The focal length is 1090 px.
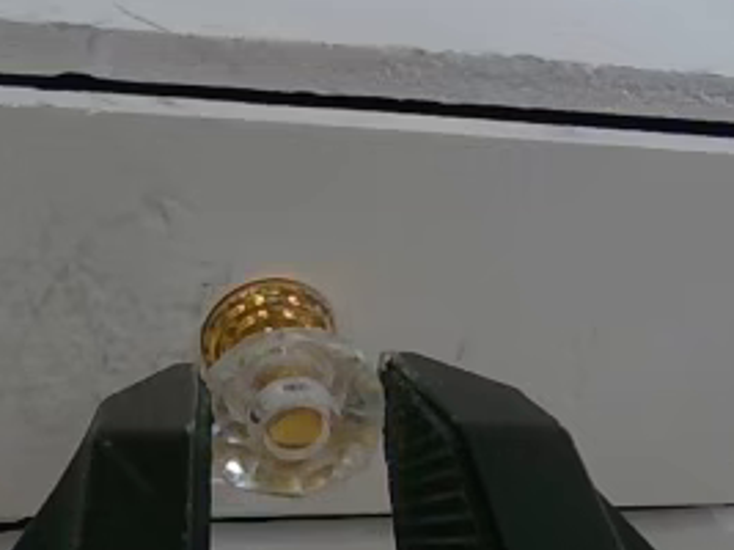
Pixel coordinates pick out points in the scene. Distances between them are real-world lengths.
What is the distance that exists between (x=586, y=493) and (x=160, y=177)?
4.8cm

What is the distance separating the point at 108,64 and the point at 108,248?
0.058 feet

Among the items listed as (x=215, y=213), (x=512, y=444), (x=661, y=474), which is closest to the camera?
(x=512, y=444)

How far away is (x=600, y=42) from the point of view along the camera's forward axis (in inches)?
4.74

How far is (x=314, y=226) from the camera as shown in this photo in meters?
0.107

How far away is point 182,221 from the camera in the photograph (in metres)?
0.102

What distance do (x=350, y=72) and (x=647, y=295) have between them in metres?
0.045

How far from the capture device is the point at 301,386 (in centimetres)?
9.9

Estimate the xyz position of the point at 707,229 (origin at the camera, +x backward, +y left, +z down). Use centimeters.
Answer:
(-12.4, -3.6, -0.5)

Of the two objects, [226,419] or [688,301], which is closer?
[226,419]

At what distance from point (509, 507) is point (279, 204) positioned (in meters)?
0.042

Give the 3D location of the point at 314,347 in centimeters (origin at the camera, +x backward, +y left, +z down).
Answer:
(-9.9, 0.5, 0.7)

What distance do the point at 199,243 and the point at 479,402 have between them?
32mm

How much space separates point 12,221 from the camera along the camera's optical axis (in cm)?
9.7

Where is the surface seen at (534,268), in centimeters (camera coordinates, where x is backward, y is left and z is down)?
(-11.8, -1.7, -0.1)

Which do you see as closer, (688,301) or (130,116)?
(130,116)

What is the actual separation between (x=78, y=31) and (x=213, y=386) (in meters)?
0.034

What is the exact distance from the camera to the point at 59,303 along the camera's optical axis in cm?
10.2

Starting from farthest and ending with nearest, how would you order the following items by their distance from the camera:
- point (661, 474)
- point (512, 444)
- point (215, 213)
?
point (661, 474) > point (215, 213) > point (512, 444)

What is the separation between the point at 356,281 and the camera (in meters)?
0.112

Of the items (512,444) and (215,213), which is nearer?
(512,444)

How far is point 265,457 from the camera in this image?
101 millimetres

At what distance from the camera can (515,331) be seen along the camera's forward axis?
12.1 cm
